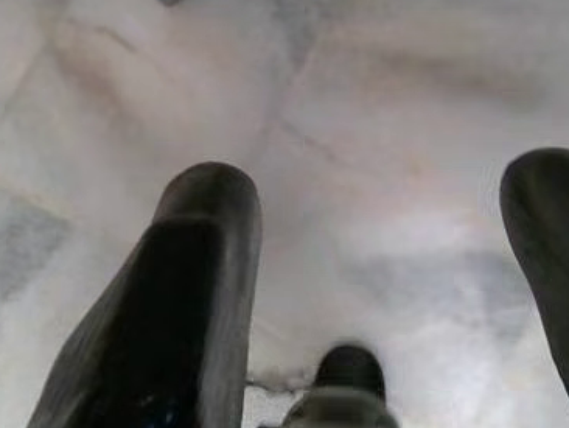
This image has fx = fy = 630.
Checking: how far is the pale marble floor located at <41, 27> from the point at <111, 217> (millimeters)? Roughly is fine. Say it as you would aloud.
Two hundred forty-four millimetres.
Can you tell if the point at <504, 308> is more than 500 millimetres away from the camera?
Yes.
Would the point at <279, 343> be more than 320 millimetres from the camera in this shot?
Yes.
